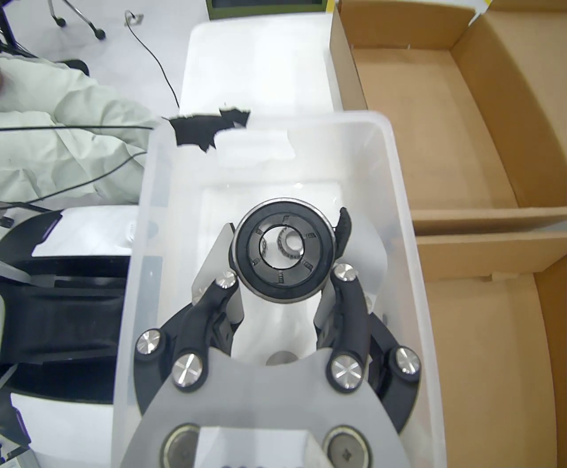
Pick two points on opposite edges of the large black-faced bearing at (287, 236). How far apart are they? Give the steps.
Actual size ≈ 5.2 cm
Edge pixels: (266, 298), (300, 200)
Apparent size = √((300 − 266)² + (298 − 200)²) = 104 px
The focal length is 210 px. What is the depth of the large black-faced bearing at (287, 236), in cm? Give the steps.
Distance = focal length × actual size / apparent size = 210 × 5.2 / 104 = 10.5 cm
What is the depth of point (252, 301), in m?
0.22
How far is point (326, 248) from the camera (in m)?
0.11
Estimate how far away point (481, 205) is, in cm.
23.4
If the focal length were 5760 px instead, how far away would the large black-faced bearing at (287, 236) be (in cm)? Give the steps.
Distance = focal length × actual size / apparent size = 5760 × 5.2 / 104 = 288.0 cm
